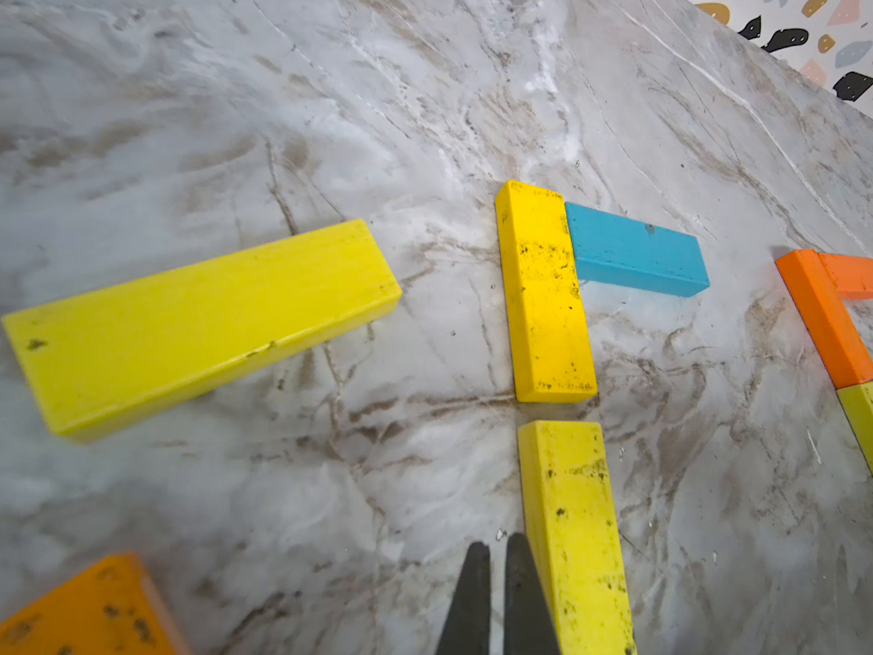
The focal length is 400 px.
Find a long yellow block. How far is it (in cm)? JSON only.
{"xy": [555, 376], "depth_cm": 14.9}
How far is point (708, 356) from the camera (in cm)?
21.5
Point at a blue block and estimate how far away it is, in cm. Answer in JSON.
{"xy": [627, 253], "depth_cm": 19.2}
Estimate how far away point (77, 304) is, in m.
0.097
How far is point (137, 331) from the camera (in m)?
0.100
